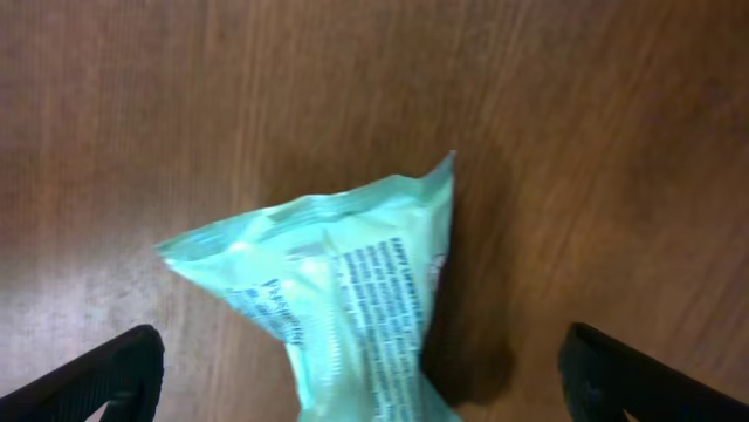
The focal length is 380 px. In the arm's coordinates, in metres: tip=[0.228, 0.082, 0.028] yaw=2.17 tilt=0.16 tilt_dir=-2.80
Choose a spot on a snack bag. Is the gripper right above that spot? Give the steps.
Snack bag: pixel (321, 264)
Going straight down, the gripper lands at: (371, 346)
Offset right in the image ≈ -0.013 m
Offset up in the image ≈ 0.021 m
Image right, in the arm's axes = (cos(yaw), sin(yaw)) = (cos(2.17), sin(2.17)) = (-0.564, 0.826)
Image up, in the arm's axes = (-sin(yaw), cos(yaw)) = (-0.826, -0.564)
Move = offset right × image right + offset up × image up = -0.013 × (-0.564, 0.826) + 0.021 × (-0.826, -0.564) = (-0.010, -0.023) m
New position = tip + move = (0.228, 0.082) + (-0.010, -0.023) = (0.218, 0.059) m
Length of the move = √((-0.010)² + (-0.023)²) = 0.025 m
Lined up (within 0.02 m)? 0.025 ≥ 0.02, so no
